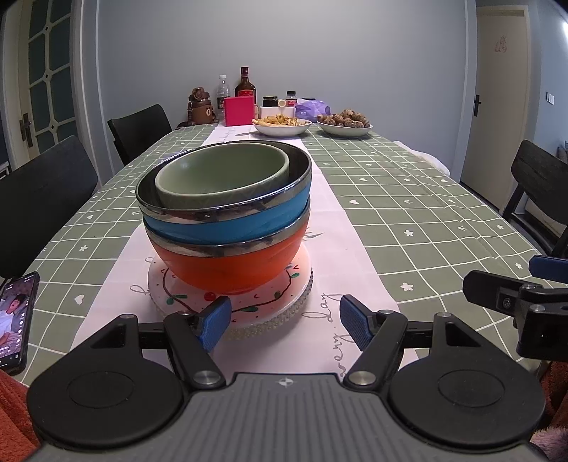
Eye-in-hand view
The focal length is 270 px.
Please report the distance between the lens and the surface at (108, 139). Depth: 109.9 centimeters.
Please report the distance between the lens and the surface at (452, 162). Depth: 139.4 centimeters.
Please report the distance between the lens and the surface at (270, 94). Depth: 110.9 centimeters.
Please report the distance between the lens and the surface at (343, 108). Depth: 117.9 centimeters.
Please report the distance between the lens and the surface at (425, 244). Depth: 29.7 centimeters.
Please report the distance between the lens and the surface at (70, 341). Depth: 17.0 centimeters.
